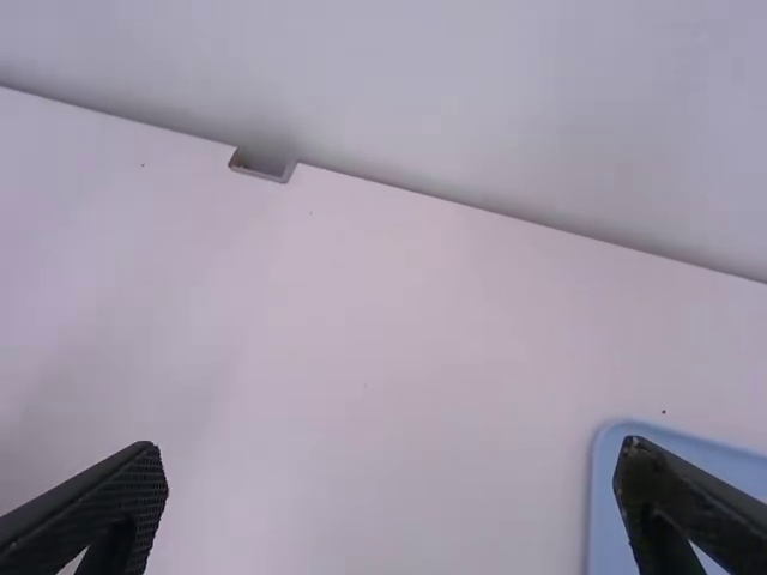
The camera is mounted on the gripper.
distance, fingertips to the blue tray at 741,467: 0.411 m.
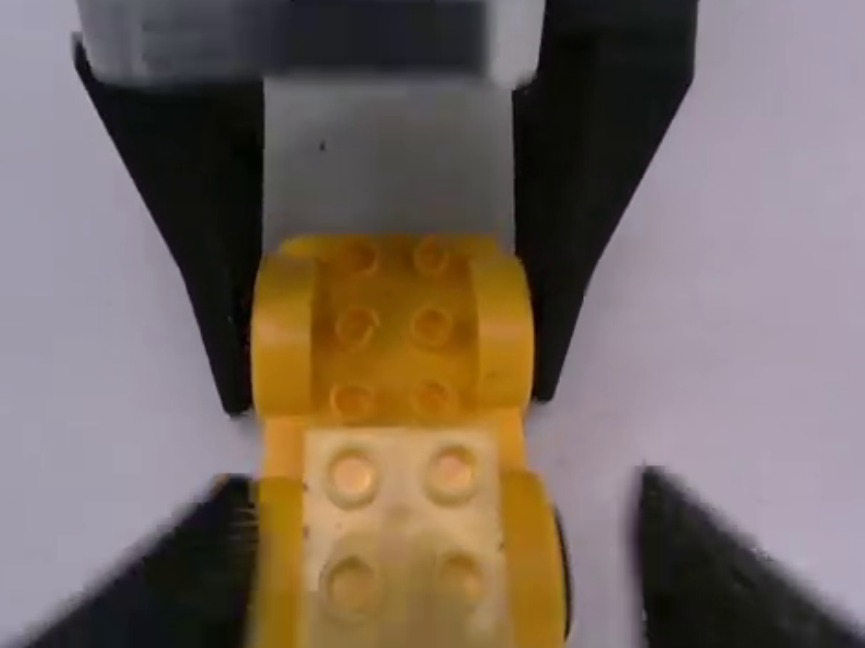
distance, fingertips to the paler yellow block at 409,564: 0.023 m.
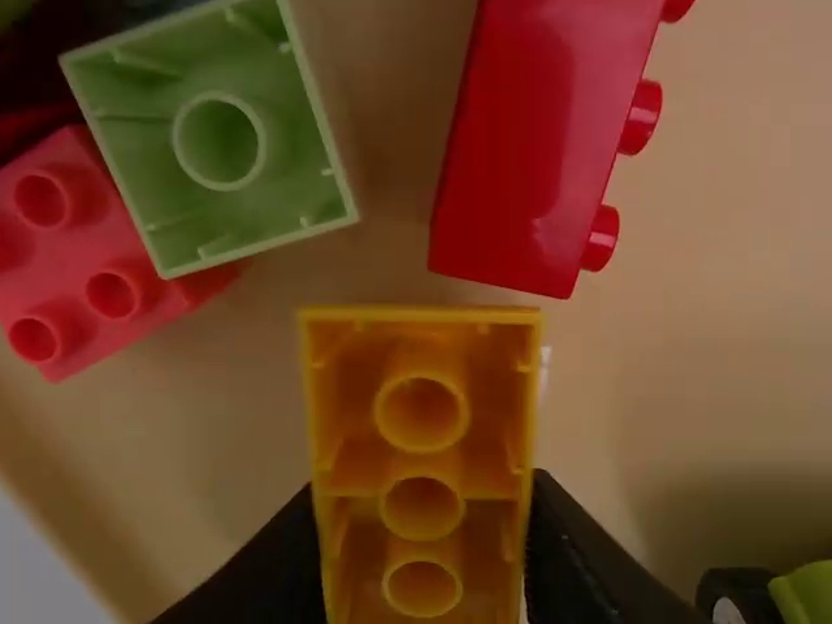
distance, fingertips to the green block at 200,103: 0.076 m.
